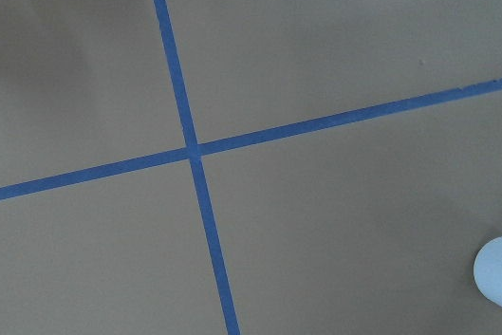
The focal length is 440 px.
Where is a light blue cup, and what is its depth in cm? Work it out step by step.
Position in the image: (494, 271)
Endpoints: (490, 240), (490, 300)
Size in the image = 300 - 240 = 60 px
Real size: about 5.0 cm
Distance from the camera = focal length * real size / size in the image = 440 * 5.0 / 60 = 36.7 cm
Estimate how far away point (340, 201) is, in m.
0.372
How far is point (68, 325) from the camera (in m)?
0.365
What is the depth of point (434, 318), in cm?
37.5
